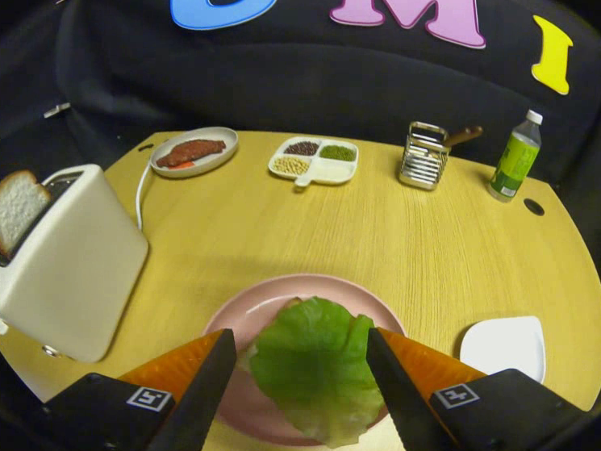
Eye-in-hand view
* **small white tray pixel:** (504, 345)
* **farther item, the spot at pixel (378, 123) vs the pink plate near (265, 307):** the spot at pixel (378, 123)
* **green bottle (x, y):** (516, 158)
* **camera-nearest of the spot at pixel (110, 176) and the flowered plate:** flowered plate not found
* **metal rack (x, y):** (424, 155)
